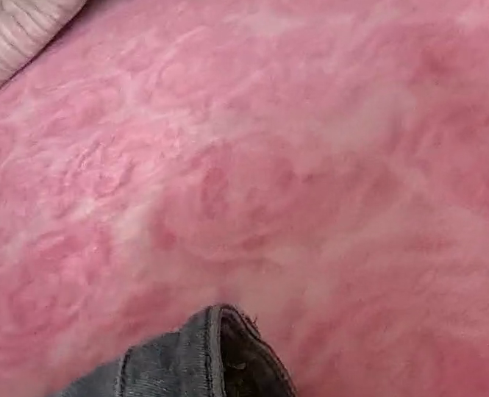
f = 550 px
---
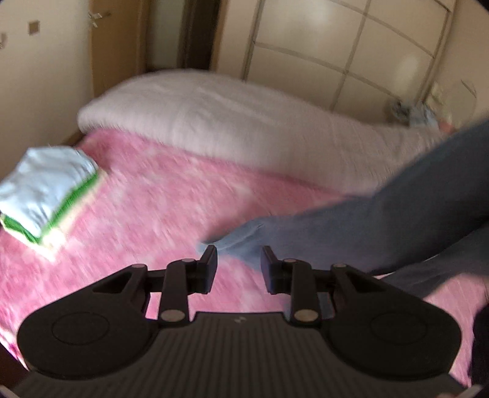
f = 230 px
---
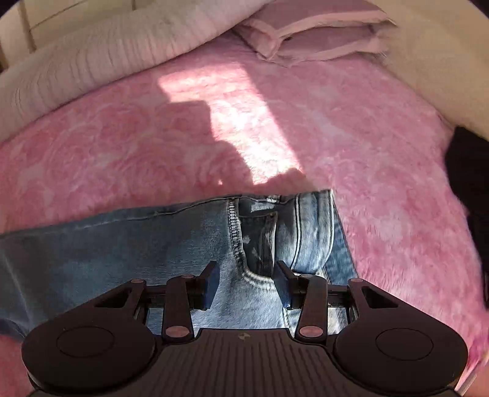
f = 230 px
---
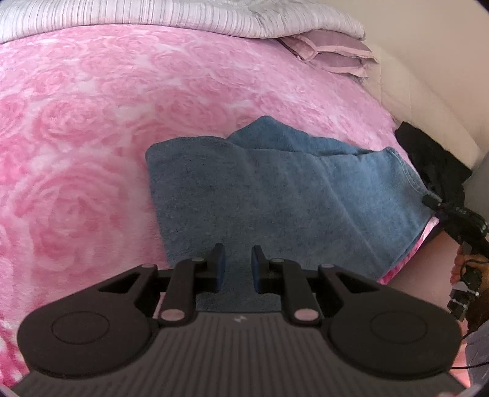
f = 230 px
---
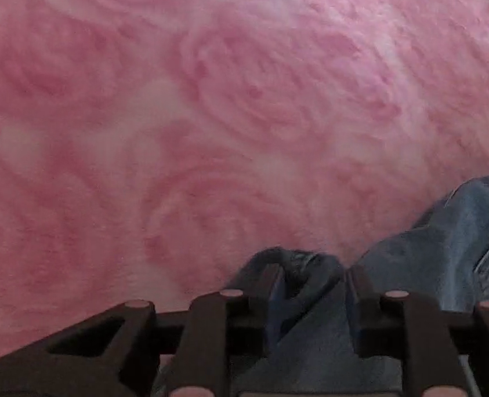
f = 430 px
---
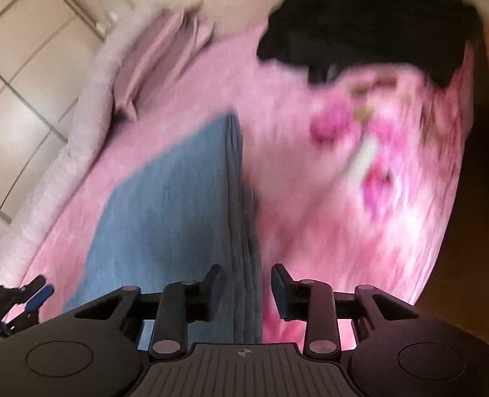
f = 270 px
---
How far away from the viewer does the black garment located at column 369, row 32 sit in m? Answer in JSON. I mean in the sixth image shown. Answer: {"answer_m": 0.224}
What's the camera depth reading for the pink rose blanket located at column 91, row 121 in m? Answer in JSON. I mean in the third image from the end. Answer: {"answer_m": 0.238}
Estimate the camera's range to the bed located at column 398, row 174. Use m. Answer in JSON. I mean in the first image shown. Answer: {"answer_m": 0.282}
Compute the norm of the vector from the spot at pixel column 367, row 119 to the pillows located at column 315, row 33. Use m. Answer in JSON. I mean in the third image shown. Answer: {"answer_m": 0.283}
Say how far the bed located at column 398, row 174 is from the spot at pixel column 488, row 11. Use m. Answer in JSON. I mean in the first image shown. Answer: {"answer_m": 0.168}
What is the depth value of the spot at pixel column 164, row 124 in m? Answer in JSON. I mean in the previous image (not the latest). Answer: {"answer_m": 0.243}
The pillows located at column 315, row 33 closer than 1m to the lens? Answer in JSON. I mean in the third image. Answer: {"answer": true}
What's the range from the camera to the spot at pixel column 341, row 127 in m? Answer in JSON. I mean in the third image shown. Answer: {"answer_m": 0.342}
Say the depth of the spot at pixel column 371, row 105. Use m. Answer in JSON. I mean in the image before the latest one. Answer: {"answer_m": 0.341}
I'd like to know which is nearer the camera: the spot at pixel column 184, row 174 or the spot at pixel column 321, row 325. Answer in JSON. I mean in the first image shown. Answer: {"answer": "spot at pixel column 321, row 325"}
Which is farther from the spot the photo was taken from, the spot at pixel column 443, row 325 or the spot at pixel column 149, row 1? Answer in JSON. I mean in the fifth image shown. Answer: {"answer": "spot at pixel column 149, row 1"}
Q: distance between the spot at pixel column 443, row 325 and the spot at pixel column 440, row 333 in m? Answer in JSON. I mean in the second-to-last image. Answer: {"answer_m": 0.004}
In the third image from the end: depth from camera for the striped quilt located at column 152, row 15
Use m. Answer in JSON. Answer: {"answer_m": 0.475}
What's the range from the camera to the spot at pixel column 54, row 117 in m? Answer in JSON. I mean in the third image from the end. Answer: {"answer_m": 0.218}
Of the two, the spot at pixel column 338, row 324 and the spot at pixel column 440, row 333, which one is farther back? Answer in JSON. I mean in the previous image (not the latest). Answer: {"answer": "spot at pixel column 338, row 324"}
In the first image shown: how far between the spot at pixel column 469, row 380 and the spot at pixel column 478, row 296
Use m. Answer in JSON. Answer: {"answer_m": 0.038}
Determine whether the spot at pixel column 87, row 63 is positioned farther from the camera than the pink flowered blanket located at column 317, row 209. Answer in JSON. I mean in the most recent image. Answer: {"answer": true}
